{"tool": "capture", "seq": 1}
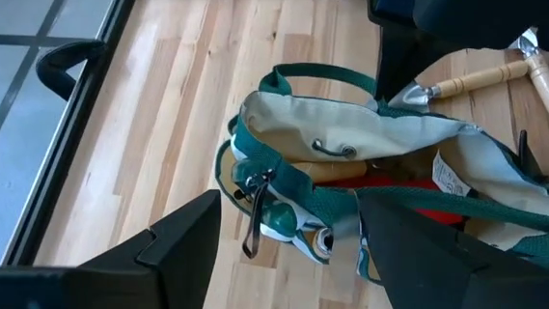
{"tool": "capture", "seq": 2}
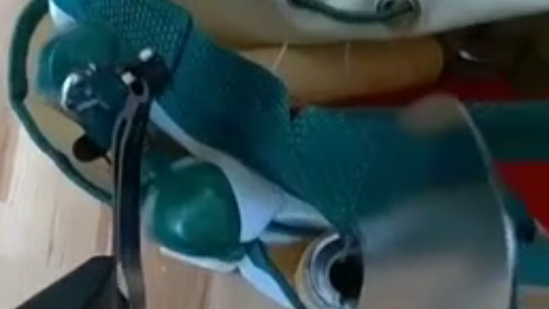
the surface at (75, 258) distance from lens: 27.0 cm
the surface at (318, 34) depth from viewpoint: 18.2 cm
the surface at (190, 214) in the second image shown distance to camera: 11.4 cm
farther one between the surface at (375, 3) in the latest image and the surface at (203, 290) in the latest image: the surface at (203, 290) in the latest image
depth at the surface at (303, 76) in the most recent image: 18.7 cm
